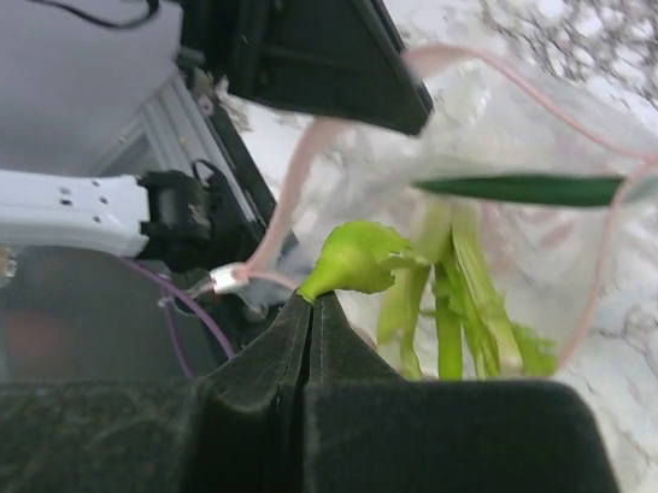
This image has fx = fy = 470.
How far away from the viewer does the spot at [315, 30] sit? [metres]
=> 0.179 metres
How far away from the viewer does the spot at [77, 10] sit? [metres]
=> 0.547 metres
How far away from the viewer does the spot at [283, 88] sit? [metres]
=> 0.195 metres
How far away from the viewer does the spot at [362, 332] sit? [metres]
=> 0.461 metres
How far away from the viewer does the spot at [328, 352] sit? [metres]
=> 0.091 metres
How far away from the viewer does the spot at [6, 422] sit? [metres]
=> 0.033 metres
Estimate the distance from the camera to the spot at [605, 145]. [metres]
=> 0.401 metres
